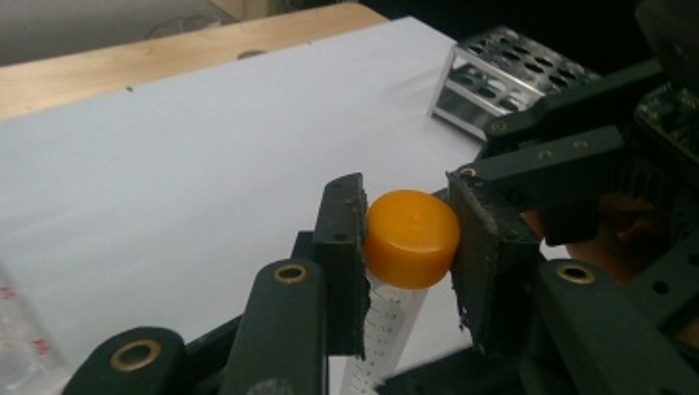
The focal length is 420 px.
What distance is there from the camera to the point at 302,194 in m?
0.296

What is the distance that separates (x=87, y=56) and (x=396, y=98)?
0.296 metres

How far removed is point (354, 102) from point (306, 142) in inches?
3.28

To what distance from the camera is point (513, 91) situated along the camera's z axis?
0.354m

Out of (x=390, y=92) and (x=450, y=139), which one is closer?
(x=450, y=139)

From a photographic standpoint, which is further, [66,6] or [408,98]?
[66,6]

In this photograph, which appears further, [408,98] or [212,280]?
[408,98]

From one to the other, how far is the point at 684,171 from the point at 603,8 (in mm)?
984

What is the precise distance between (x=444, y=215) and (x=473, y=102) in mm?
313

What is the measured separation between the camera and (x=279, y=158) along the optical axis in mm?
318

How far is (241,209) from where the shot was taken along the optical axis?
275mm

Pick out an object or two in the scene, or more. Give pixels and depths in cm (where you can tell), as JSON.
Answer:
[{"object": "orange cap", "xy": [413, 236], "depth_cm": 9.0}, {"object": "clear graduated tube", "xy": [385, 351]}]

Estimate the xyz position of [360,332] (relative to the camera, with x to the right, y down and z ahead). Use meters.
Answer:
(0.002, 0.026, 0.080)

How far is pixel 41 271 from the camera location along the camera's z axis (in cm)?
21.8

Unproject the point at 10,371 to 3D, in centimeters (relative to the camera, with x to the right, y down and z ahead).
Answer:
(-14.3, 7.4, 17.8)

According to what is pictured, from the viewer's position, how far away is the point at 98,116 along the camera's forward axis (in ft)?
1.019

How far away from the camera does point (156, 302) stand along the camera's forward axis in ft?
0.718

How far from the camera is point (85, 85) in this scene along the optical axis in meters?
0.365
